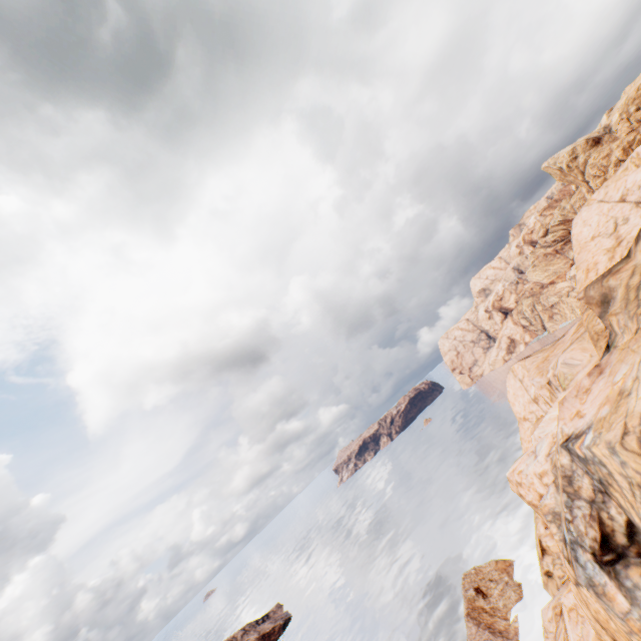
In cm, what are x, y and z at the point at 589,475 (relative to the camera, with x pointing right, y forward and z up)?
(966, 1152, -556)

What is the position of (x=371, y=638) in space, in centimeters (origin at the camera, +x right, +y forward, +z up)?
(855, 5416, -5373)

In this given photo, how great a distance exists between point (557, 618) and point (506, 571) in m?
20.6

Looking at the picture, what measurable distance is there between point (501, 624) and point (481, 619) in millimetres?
2225

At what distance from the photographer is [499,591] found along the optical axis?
4084 centimetres

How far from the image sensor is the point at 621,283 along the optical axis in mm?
20109

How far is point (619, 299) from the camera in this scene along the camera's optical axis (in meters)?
19.5

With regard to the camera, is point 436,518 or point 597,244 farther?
point 436,518

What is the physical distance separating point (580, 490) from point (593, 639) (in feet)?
54.2

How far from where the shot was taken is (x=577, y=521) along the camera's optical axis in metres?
12.2

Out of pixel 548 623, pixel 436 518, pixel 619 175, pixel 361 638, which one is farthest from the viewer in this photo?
pixel 436 518

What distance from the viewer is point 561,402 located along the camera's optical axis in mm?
13688

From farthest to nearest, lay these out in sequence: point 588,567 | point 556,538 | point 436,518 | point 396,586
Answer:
point 436,518 → point 396,586 → point 556,538 → point 588,567

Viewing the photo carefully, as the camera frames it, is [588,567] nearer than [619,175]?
Yes

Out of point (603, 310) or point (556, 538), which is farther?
point (603, 310)

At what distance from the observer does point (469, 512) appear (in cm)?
6359

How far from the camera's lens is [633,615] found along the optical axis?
9938mm

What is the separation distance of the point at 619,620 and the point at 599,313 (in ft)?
60.9

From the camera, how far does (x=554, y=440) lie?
640 inches

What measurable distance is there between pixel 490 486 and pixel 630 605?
216 feet

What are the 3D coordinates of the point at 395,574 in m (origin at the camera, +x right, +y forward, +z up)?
(15.28, 65.62, -51.99)

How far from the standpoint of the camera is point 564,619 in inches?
911

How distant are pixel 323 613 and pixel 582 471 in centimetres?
9152
